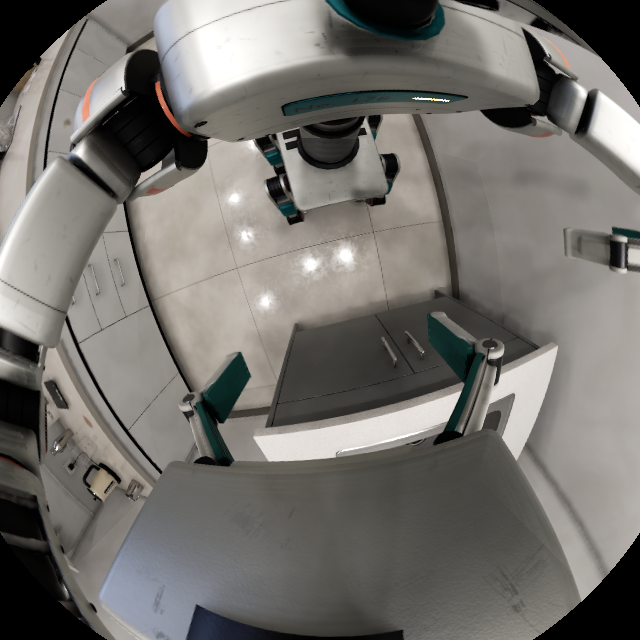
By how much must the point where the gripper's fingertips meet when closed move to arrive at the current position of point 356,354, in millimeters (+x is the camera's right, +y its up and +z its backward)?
(125, -107, -674)

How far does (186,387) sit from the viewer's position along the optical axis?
140.9 centimetres

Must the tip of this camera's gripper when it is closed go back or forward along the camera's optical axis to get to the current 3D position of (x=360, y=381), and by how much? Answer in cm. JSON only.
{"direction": "forward", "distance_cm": 51.2}

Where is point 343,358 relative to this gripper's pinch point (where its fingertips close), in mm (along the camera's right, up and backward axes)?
(76, -121, -672)

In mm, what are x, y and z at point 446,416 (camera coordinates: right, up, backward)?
(315, -240, -483)

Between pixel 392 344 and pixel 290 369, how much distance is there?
39.7 cm

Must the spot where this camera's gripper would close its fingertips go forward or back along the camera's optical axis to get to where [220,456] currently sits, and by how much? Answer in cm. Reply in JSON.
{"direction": "back", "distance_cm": 9.6}

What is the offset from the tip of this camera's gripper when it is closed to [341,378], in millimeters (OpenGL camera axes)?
(58, -167, -554)

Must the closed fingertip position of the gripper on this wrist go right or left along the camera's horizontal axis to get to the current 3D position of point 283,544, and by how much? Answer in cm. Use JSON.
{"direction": "left", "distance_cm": 1.7}

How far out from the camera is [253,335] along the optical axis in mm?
1398

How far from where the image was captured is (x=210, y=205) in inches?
44.51

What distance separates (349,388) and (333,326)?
531 mm

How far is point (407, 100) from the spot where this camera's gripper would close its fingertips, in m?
0.297

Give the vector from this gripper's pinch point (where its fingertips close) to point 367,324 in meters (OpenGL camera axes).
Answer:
(0.214, 0.000, -0.909)

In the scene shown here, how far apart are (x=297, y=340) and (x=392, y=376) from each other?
22.18 inches

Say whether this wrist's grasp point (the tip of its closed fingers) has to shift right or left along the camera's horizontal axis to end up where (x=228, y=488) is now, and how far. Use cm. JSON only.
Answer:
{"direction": "left", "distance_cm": 3.3}

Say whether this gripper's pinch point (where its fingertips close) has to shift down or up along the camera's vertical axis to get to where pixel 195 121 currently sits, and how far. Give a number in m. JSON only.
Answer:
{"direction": "up", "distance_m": 0.181}

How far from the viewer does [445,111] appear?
0.228 meters

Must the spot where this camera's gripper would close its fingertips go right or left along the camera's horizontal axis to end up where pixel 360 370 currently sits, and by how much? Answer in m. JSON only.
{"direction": "right", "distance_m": 0.122}

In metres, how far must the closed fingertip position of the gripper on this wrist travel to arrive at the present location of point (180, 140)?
0.283
